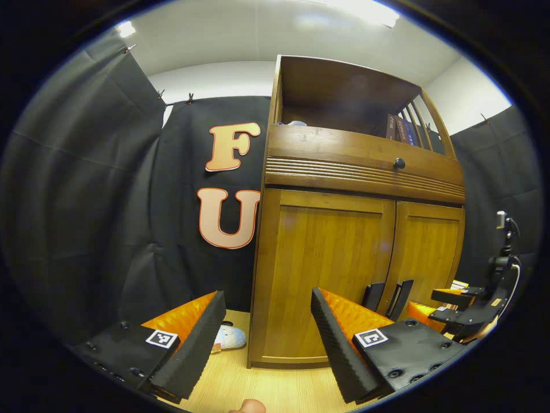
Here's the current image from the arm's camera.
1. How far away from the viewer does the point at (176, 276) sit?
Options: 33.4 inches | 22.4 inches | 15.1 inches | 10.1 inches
33.4 inches
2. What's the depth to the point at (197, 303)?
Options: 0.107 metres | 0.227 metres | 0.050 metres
0.107 metres
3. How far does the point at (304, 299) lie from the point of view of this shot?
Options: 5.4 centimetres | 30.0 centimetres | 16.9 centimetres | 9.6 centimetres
30.0 centimetres
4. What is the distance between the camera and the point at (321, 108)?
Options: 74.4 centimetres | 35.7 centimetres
74.4 centimetres
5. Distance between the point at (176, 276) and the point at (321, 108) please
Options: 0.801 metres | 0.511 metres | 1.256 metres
1.256 metres
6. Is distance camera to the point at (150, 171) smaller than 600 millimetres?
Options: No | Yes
No
